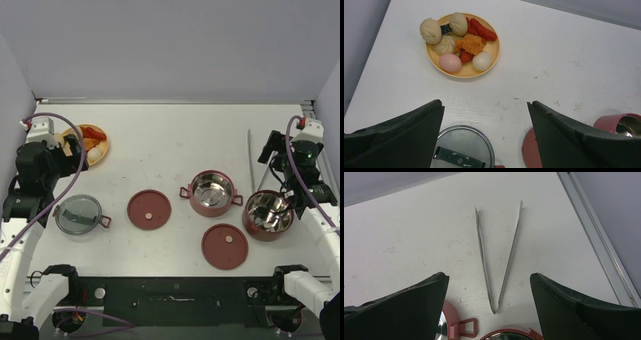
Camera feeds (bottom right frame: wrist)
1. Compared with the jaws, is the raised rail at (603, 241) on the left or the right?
right
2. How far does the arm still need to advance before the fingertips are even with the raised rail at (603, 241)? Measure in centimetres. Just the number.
17
